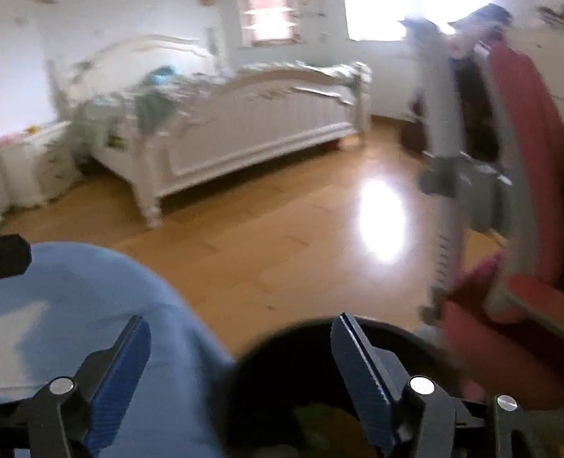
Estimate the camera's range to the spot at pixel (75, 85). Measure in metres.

2.64 m

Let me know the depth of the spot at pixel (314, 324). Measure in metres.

0.40 m

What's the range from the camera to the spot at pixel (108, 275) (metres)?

0.32 m

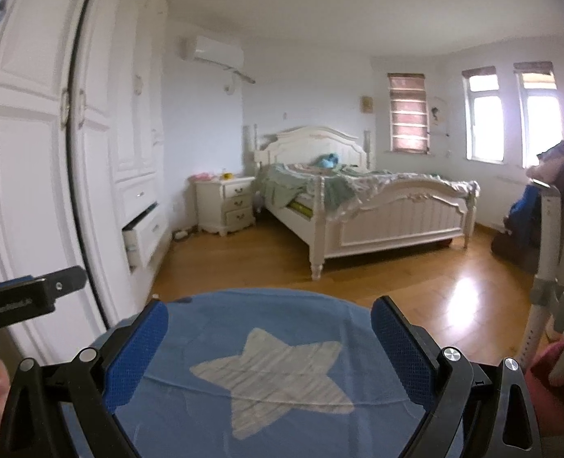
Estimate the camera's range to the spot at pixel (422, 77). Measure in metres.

3.24 m

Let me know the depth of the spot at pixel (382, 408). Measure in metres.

0.24 m

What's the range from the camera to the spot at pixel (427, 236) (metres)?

2.05 m

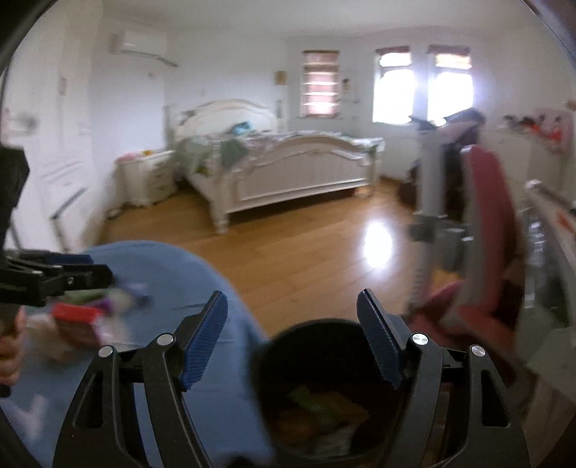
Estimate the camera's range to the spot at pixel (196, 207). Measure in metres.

2.22 m

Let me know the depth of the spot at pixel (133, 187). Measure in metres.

2.20 m

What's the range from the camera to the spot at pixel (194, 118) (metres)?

2.86 m

